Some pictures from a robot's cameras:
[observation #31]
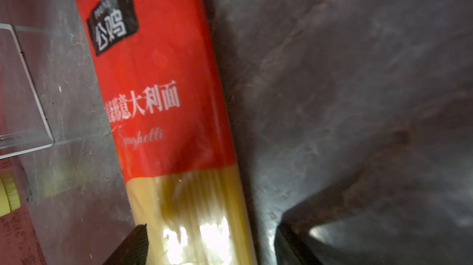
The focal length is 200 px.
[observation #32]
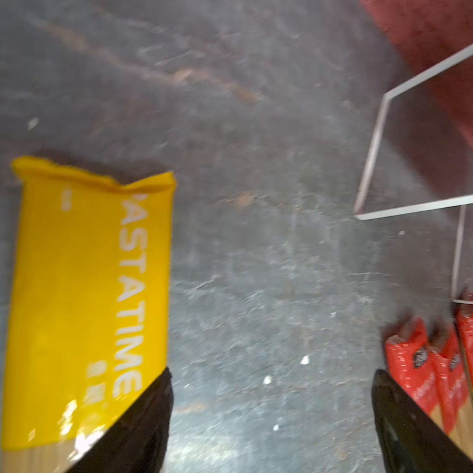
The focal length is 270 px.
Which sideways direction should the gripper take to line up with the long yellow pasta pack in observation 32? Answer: left
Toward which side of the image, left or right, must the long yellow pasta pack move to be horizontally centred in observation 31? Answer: right
